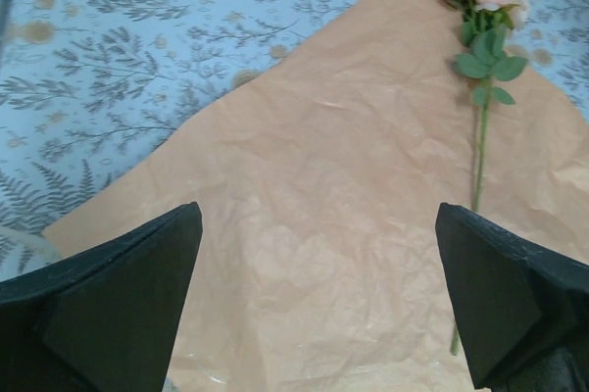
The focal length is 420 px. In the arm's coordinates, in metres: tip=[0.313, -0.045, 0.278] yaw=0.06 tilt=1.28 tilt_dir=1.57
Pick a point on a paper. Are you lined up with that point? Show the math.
Paper: pixel (320, 161)
Going straight down, the gripper lands at: (263, 289)
Gap right in the picture ~ 0.051 m
Gap up in the picture ~ 0.130 m
Picture right, in the arm's axes = (cos(yaw), sin(yaw)) = (cos(0.06), sin(0.06)) = (0.998, 0.060)
Picture up, in the arm's axes = (-sin(yaw), cos(yaw)) = (-0.060, 0.998)
Move = gap right * picture right + gap up * picture up = 0.051 * (0.998, 0.060) + 0.130 * (-0.060, 0.998) = (0.043, 0.133) m
Target = tip + move = (0.313, -0.045) + (0.043, 0.133) = (0.356, 0.088) m
Length of the move = sqrt(0.043**2 + 0.133**2) = 0.140 m
Lined up (within 0.02 m)? 0.140 >= 0.02, so no
